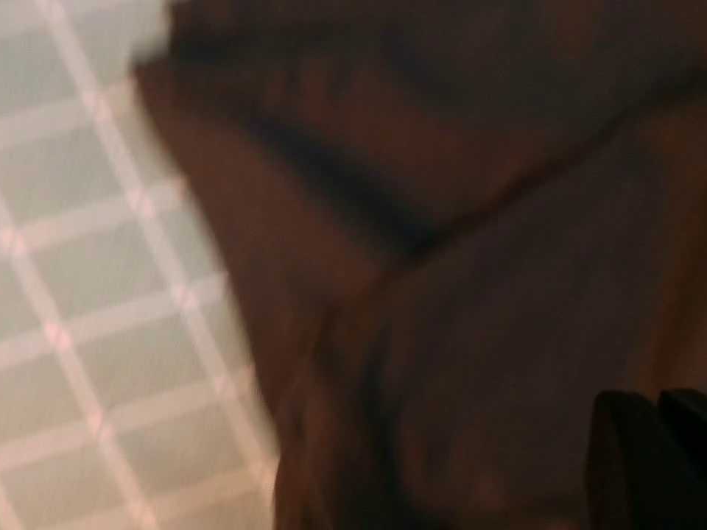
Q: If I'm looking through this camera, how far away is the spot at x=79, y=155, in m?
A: It's about 0.239 metres away.
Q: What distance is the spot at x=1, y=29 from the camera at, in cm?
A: Approximately 23.4 centimetres.
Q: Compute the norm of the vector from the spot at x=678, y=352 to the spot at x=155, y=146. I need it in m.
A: Around 0.202 metres.
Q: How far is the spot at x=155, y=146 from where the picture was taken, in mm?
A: About 239 millimetres from the camera.
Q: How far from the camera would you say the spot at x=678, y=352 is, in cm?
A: It's 23.7 centimetres away.
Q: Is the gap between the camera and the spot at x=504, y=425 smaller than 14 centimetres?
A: no
